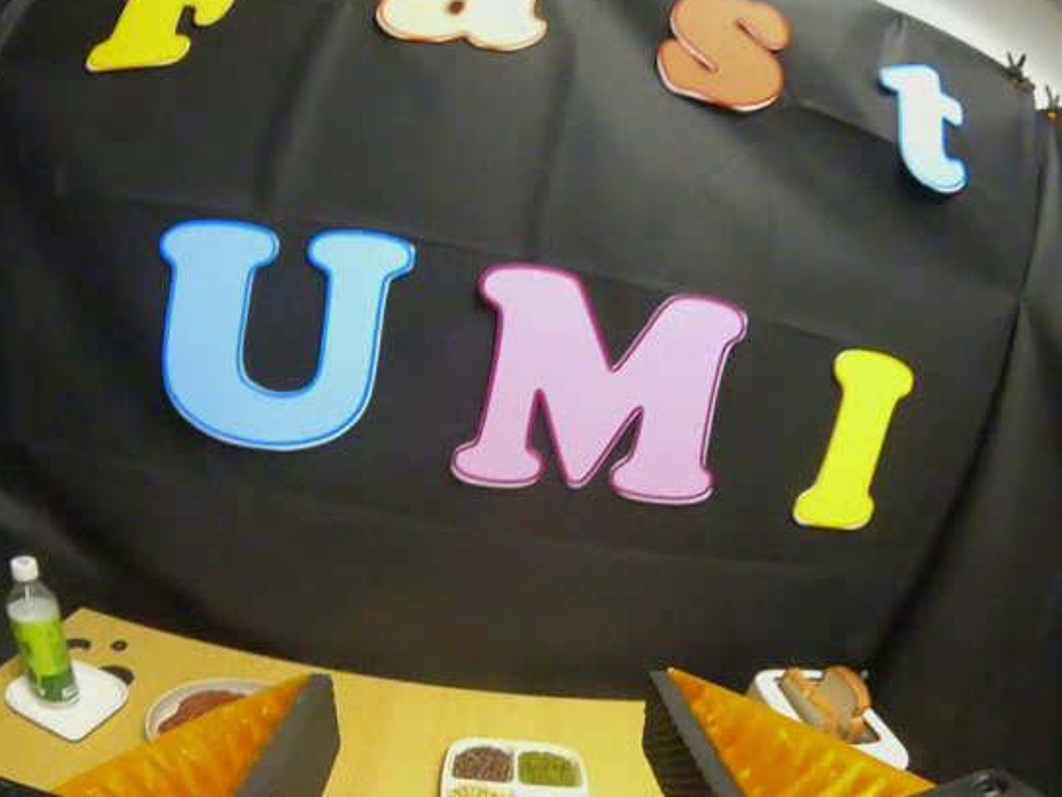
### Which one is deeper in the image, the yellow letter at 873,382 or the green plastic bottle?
The yellow letter.

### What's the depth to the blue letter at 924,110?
About 735 millimeters.

